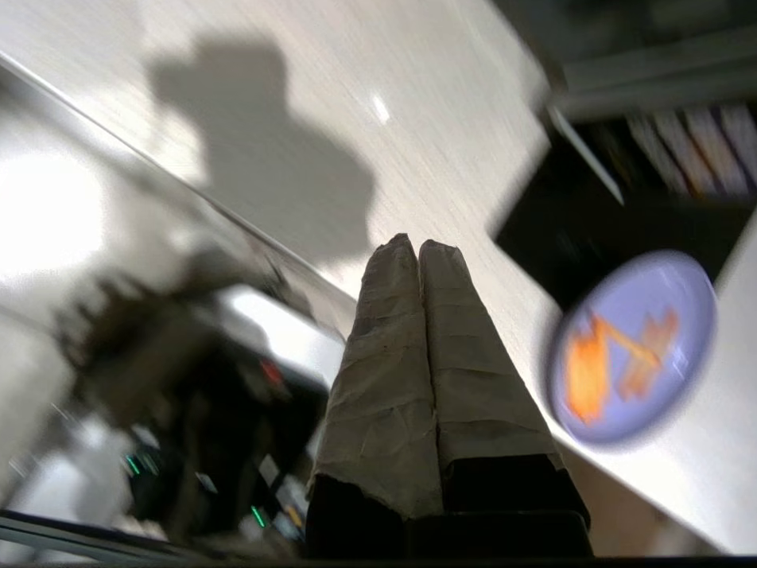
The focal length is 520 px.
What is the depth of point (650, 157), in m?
0.350
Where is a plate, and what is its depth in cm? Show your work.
Pixel: (630, 346)
Endpoints: (557, 421), (706, 274)
Apparent size = √((706 - 557)² + (421 - 274)²) = 209 px
Physical size ≈ 20.4 cm
Depth = focal length × physical size / apparent size = 520 × 20.4 / 209 = 50.8 cm
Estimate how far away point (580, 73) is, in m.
0.350
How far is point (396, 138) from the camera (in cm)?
35.2
